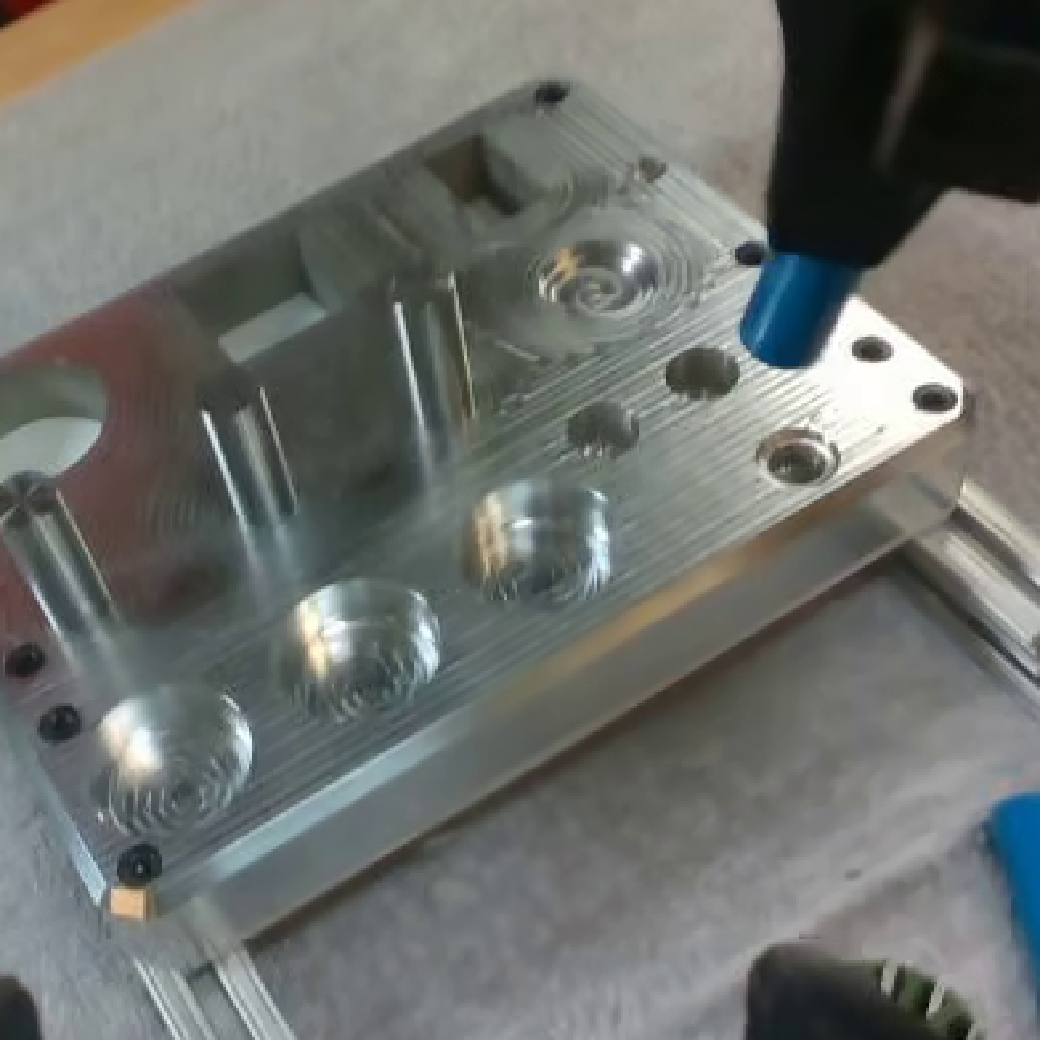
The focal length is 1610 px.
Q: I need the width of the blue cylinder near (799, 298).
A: 16mm
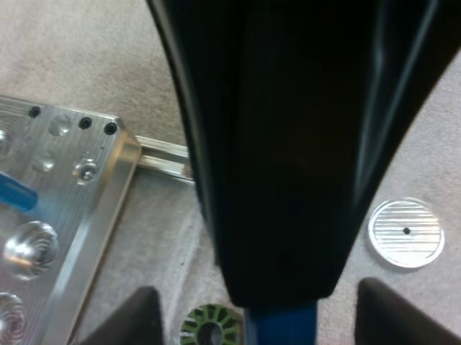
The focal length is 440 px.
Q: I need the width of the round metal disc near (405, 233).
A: 49mm
